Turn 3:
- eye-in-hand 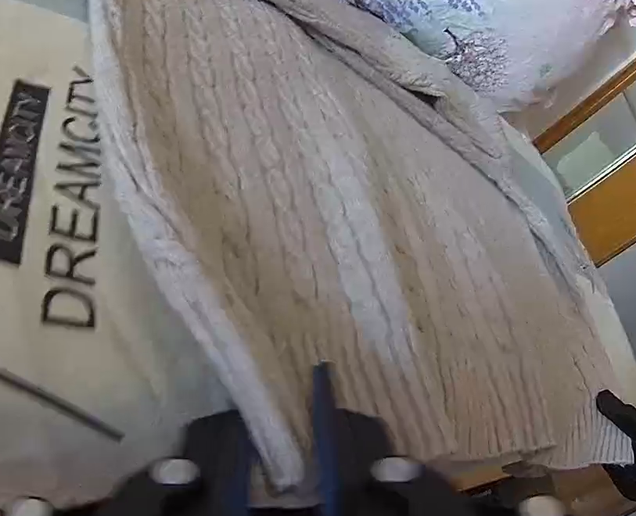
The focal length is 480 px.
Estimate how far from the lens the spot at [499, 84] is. 63.8 cm from the camera.
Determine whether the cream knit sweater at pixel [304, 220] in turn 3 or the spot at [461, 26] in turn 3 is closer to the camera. The cream knit sweater at pixel [304, 220] in turn 3 is in front.
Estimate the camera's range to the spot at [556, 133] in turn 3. It's 98.9 cm away.
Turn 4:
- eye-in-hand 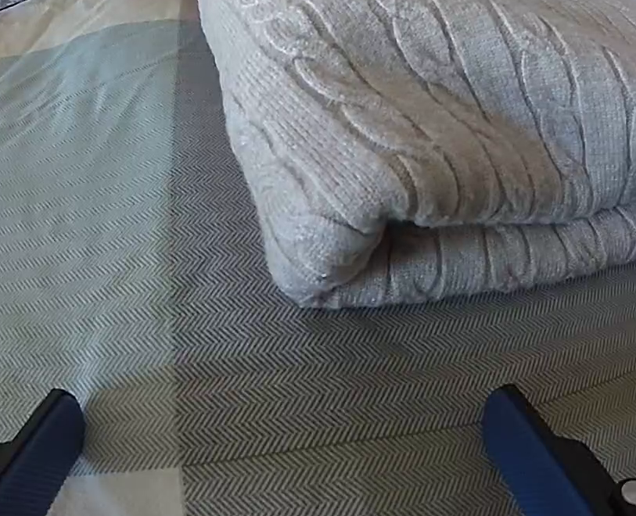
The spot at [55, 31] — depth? Roughly 22.8 cm.
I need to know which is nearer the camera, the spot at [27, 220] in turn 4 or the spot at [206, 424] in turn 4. The spot at [206, 424] in turn 4 is closest.
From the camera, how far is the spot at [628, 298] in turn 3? Roughly 193.0 cm.
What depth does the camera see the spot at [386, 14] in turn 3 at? I'd say 53.3 cm.
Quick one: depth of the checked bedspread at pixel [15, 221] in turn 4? About 14.3 cm.
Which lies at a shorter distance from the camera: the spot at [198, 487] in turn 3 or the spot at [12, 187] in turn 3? The spot at [198, 487] in turn 3 is nearer.
